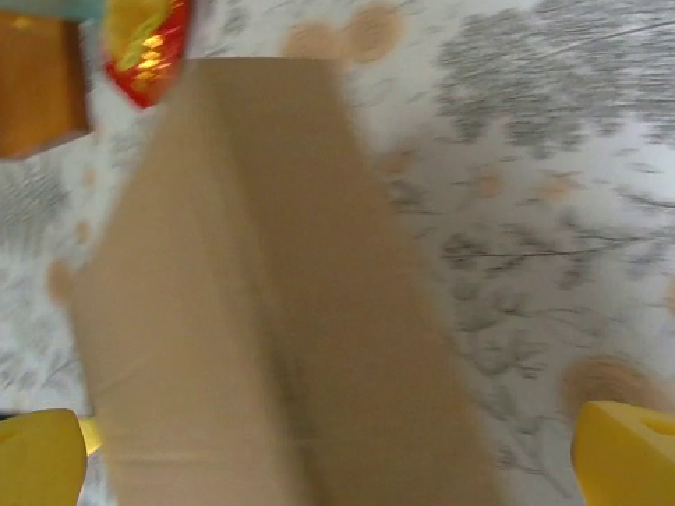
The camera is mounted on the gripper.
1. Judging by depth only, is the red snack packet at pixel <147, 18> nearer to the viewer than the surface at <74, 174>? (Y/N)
Y
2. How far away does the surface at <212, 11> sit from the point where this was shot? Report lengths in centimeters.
33.1 centimeters
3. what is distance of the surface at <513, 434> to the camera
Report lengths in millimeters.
252 millimeters
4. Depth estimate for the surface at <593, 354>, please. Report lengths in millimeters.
231 millimeters
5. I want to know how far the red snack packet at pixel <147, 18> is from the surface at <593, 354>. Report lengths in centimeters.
31.6 centimeters
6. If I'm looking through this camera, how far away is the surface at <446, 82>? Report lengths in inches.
10.0 inches
